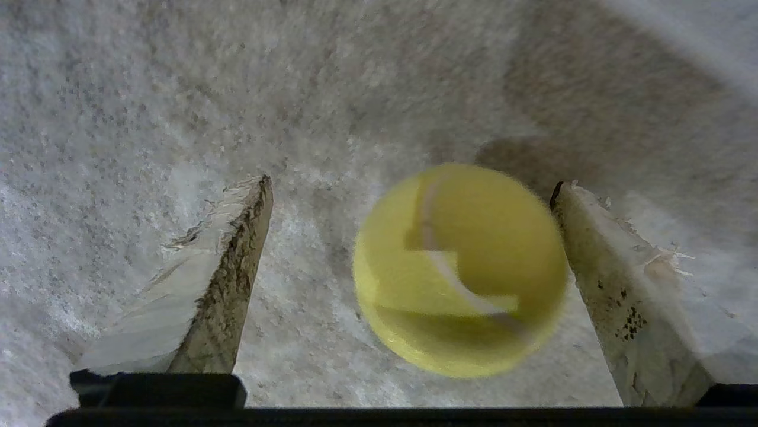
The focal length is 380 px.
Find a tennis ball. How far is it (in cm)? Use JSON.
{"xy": [462, 267], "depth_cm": 10.2}
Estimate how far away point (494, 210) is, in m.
0.105
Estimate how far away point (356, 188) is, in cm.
16.6
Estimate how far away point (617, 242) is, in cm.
9.3
